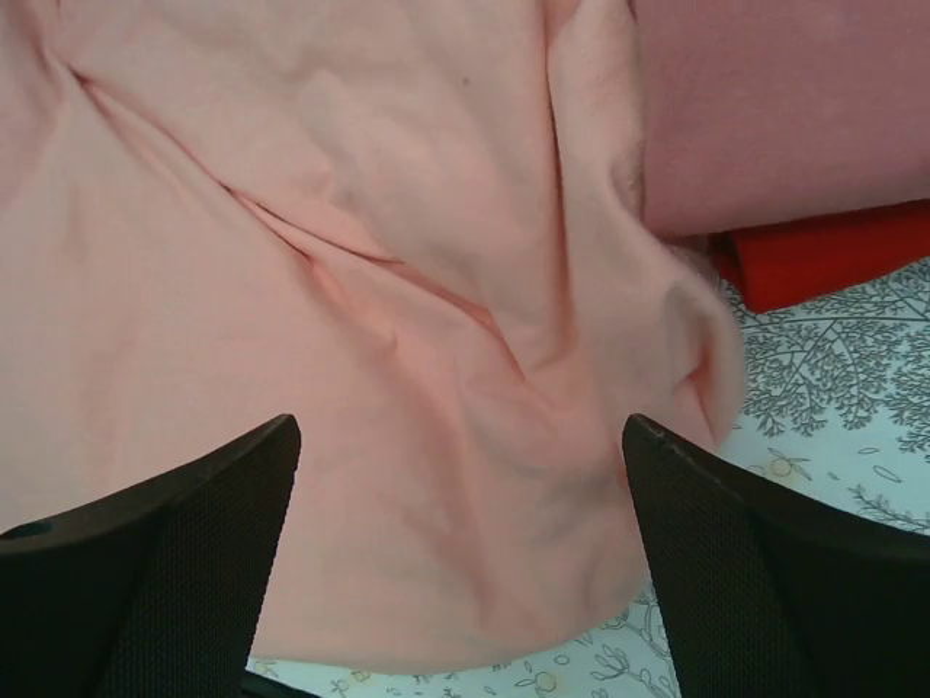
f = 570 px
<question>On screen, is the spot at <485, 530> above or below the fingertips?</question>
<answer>below</answer>
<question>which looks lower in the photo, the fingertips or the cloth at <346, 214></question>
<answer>the fingertips</answer>
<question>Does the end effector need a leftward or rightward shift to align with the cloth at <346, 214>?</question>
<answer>left</answer>
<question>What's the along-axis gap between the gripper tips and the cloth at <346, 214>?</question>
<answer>12.7 cm</answer>
